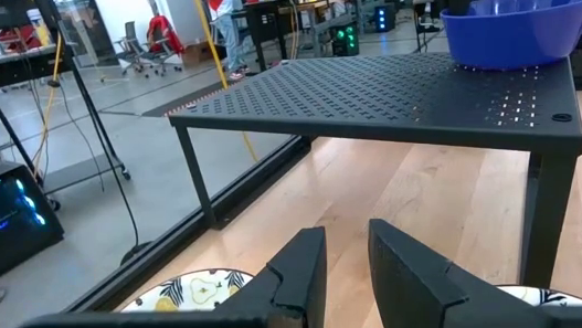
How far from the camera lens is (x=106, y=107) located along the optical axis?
358.2 centimetres

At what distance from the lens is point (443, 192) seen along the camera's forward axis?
38.2 cm

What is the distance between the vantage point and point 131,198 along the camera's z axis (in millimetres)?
2234

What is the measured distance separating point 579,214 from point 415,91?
7.76 inches

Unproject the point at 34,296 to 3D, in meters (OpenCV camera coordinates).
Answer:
(-1.119, 0.580, 1.596)

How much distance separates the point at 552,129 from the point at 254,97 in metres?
0.243

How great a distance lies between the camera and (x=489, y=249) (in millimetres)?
296

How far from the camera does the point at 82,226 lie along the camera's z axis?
2.048 m

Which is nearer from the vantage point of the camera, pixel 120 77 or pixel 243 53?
pixel 243 53

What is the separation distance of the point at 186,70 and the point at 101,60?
91.0 centimetres

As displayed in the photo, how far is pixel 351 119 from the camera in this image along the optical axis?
0.816 feet

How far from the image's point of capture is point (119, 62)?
13.044ft

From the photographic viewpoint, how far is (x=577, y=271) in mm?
257

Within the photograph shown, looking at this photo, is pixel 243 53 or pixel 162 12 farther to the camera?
pixel 162 12

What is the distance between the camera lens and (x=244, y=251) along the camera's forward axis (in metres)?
0.361

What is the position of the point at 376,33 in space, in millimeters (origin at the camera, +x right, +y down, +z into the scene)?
(902, -1380, 3758)

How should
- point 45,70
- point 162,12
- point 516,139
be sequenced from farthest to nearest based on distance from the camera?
point 162,12 > point 45,70 > point 516,139

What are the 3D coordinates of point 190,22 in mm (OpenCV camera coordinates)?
(-1099, -1551, 3990)

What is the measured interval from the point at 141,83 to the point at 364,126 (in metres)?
4.167

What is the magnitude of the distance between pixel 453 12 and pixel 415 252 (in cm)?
33.4

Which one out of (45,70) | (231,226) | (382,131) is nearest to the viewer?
(382,131)

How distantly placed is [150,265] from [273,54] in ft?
10.294

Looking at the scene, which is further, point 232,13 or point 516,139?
point 232,13
